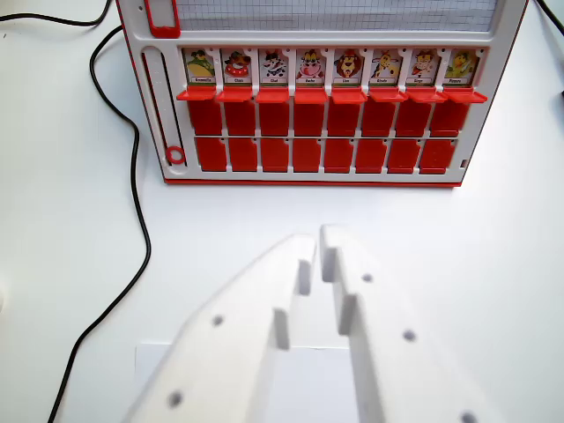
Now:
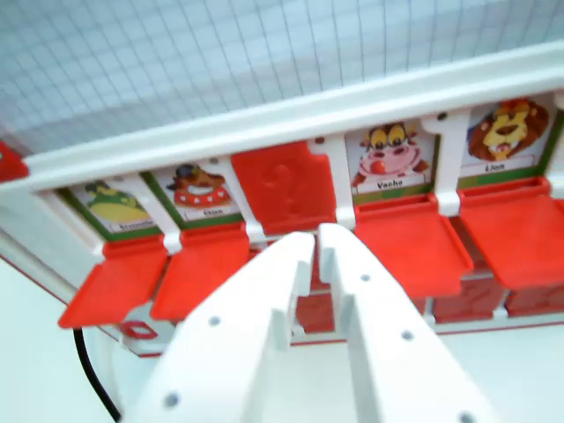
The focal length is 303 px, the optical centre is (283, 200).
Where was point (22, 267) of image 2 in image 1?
[141, 88]
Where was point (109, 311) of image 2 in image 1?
[198, 96]
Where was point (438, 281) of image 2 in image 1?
[319, 99]
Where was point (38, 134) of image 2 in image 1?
[189, 22]
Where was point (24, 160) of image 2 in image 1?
[180, 31]
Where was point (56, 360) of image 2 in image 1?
[104, 181]
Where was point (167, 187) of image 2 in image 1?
[225, 61]
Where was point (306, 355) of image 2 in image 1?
[260, 189]
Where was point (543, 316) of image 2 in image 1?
[375, 176]
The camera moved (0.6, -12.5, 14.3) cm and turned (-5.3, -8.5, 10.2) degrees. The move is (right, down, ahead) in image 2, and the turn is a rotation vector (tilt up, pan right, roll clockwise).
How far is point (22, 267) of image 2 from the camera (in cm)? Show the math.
In image 1: (141, 88)
Lens distortion: small
With the camera's turn undone = (141, 88) rotated by (5.3, 8.5, -10.2) degrees = (170, 86)
Parallax in y = 86 − 267 = -181 px
Pixels from centre = 86 − 200 = -114 px
Depth = (focal length × move down − pixels from centre × move ahead) ÷ parallax = (303 × (-12.5) − (-114) × 14.3) ÷ (-181) = (-3787.5 − (-1630.2)) ÷ (-181) = -2157.3 ÷ (-181) = 11.9 cm
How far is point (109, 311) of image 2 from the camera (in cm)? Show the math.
In image 1: (198, 96)
Lens distortion: small
With the camera's turn undone = (198, 96) rotated by (5.3, 8.5, -10.2) degrees = (223, 81)
Parallax in y = 81 − 311 = -230 px
Pixels from centre = 81 − 200 = -119 px
Depth = (focal length × move down − pixels from centre × move ahead) ÷ parallax = (303 × (-12.5) − (-119) × 14.3) ÷ (-230) = (-3787.5 − (-1701.7)) ÷ (-230) = -2085.8 ÷ (-230) = 9.1 cm
